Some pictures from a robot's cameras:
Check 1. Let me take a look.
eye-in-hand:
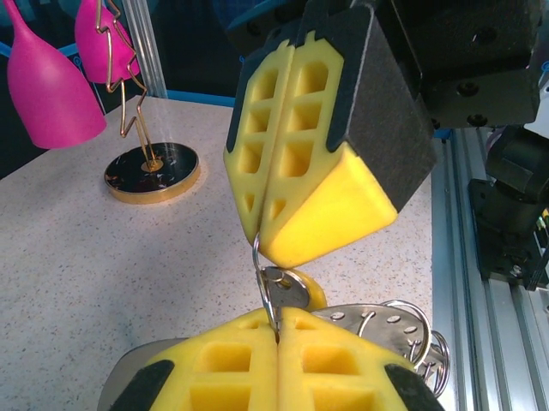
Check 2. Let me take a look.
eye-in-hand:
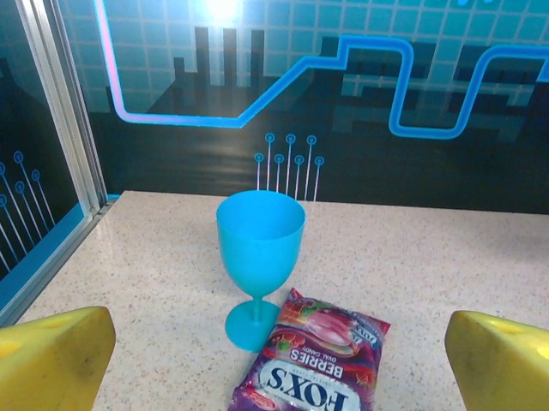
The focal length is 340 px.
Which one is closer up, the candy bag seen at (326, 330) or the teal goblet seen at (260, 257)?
the teal goblet

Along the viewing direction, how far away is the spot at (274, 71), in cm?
53.8 centimetres

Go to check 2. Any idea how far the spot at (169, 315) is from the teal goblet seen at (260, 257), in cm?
19.3 centimetres

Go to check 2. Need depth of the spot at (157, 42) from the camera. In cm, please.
52.2 centimetres

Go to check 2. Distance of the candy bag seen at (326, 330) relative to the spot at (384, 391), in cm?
8.3 centimetres

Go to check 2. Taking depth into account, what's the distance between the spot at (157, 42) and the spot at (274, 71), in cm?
19.0 centimetres

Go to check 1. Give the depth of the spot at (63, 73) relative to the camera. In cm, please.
35.2 centimetres

